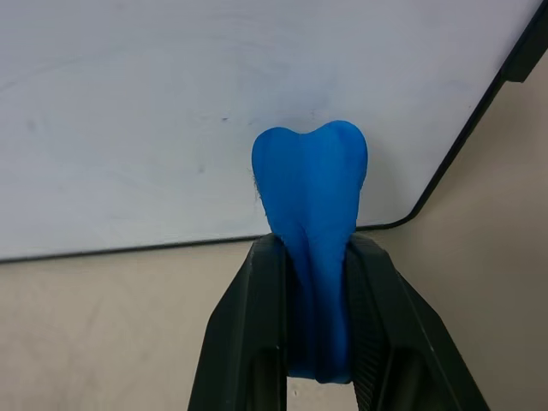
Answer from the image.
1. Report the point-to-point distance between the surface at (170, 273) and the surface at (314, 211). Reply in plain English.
Somewhere around 93 millimeters.
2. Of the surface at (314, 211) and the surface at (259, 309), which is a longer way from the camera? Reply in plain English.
It's the surface at (314, 211).
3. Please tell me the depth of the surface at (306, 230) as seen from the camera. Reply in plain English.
86 millimeters or so.
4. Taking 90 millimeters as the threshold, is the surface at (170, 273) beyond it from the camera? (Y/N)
Y
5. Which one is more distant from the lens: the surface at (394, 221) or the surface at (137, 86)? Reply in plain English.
I'd go with the surface at (394, 221).
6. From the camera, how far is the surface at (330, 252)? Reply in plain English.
About 81 millimeters.
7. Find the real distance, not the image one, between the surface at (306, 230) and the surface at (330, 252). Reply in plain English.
approx 9 millimeters
